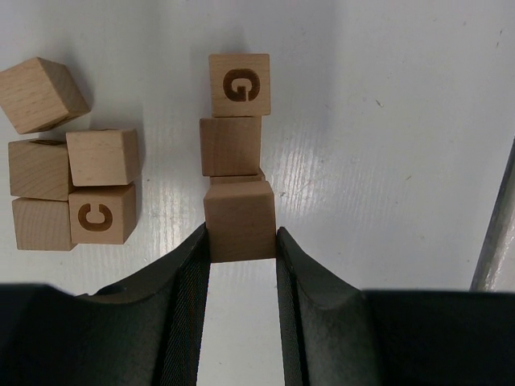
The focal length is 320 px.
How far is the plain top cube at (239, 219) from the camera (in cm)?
15.4
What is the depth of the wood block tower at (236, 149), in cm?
15.4
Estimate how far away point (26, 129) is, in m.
0.163
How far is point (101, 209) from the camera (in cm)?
17.9
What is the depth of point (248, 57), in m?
0.152
